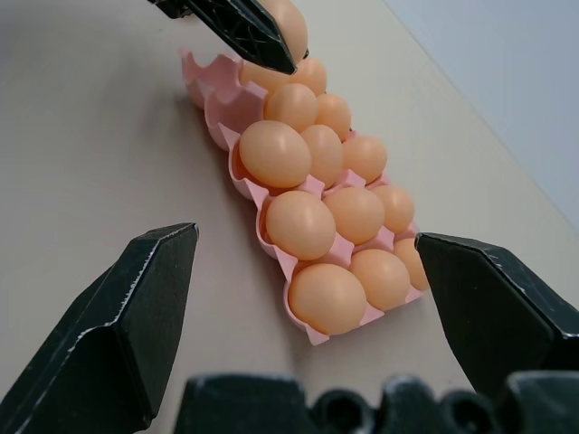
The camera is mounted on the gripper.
1. Locate the pale orange egg in 3D relative to the camera. Output x, y, z in metres, where the axes are x right, y down, z forward.
[-0.007, -0.038, 0.215]
